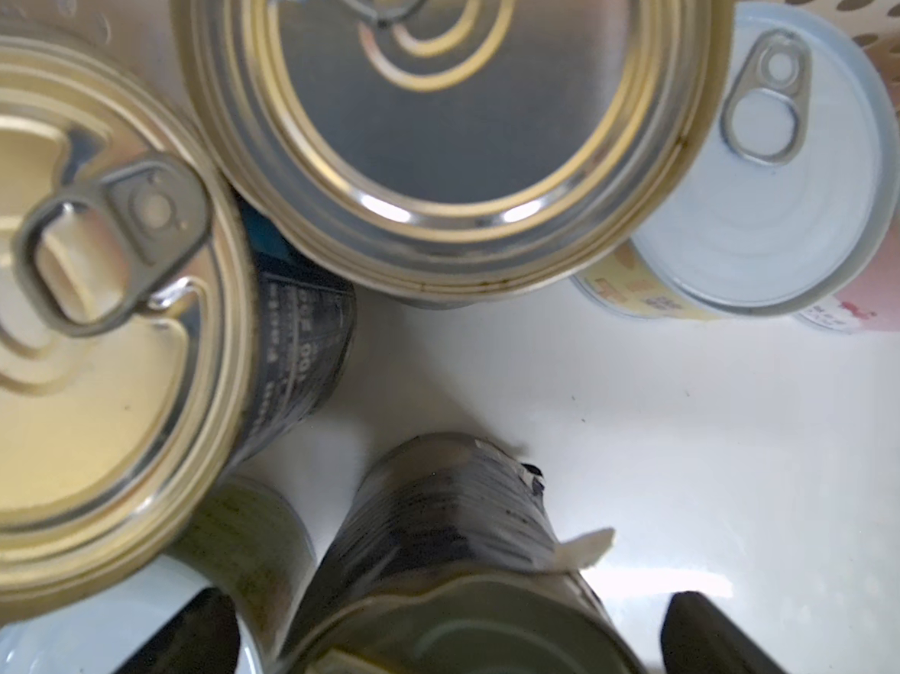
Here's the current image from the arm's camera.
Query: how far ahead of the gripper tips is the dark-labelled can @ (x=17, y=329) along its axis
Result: Approximately 1.1 cm
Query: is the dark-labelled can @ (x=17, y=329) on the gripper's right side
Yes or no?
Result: No
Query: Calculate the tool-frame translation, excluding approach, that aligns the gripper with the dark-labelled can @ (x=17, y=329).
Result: 6.8 cm to the left, 5.1 cm up
